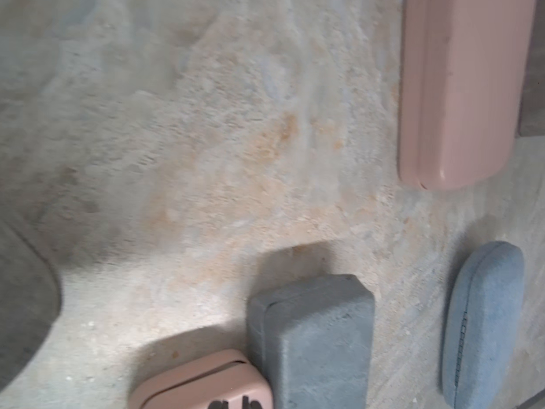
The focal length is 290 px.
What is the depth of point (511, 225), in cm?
26.5
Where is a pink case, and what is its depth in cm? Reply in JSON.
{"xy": [470, 5], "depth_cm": 13.8}
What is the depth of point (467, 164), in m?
0.17
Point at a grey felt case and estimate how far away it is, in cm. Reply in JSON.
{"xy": [311, 319], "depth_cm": 14.2}
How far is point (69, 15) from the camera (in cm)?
10.2
